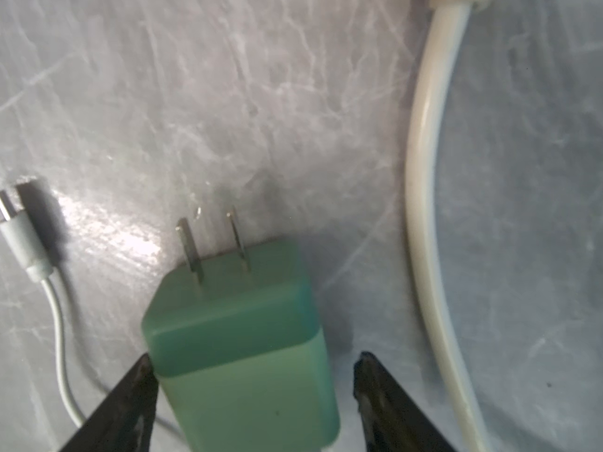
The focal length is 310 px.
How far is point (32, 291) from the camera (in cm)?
9.7
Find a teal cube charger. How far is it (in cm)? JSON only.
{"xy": [231, 322], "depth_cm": 7.3}
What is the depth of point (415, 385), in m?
0.107
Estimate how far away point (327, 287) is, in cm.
9.8
